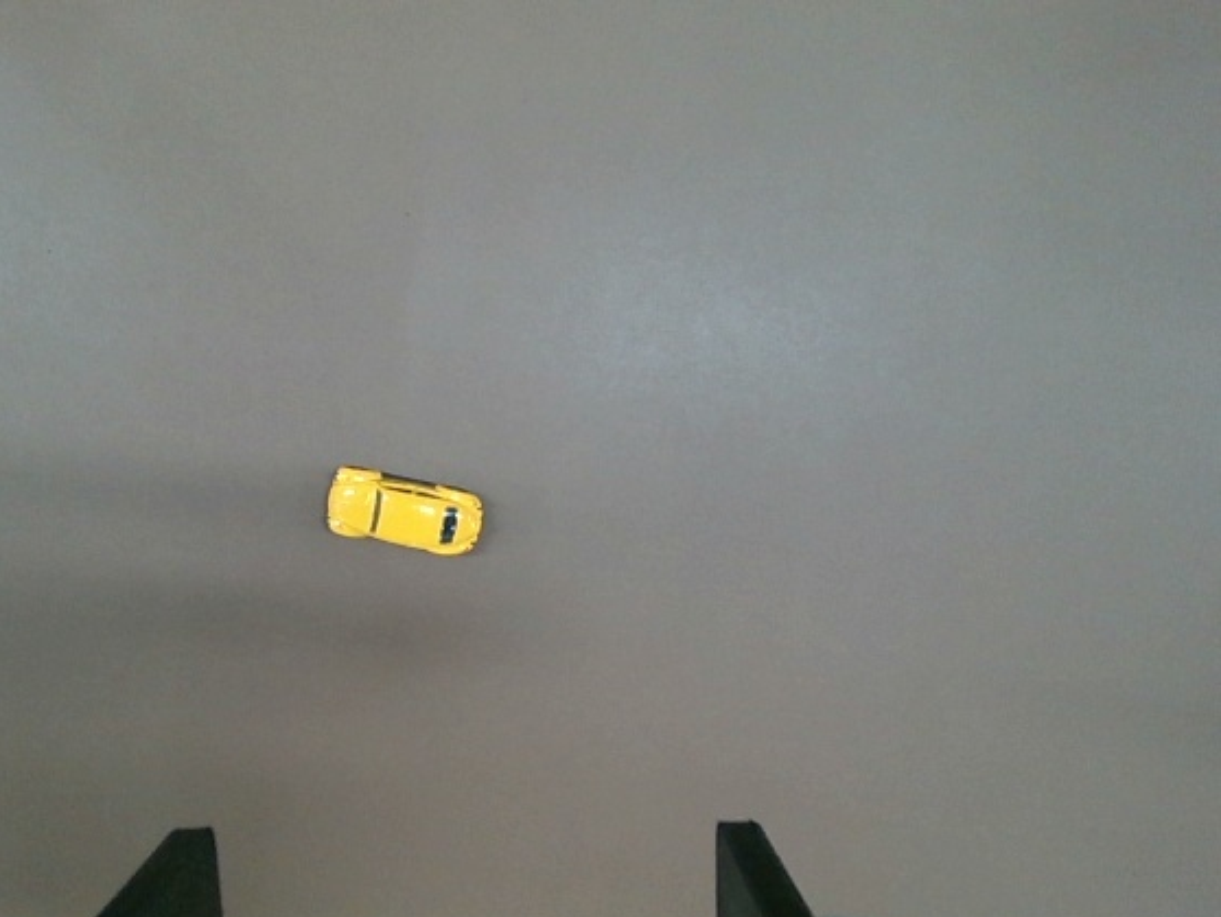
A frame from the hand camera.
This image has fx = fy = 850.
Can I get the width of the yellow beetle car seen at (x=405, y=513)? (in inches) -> Approx. 1.7 in.
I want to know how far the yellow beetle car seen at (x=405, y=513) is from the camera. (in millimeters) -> Approx. 557 mm.
